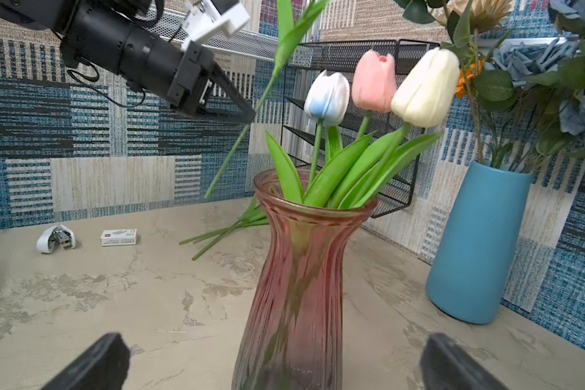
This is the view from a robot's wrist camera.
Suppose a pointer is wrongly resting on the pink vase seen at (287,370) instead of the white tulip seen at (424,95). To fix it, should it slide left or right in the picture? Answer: Right.
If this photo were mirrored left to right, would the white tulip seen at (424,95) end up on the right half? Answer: No.
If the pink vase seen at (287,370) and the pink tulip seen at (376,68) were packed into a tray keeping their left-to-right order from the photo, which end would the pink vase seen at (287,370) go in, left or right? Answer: Left.
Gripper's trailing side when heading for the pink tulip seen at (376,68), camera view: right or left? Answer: Left.
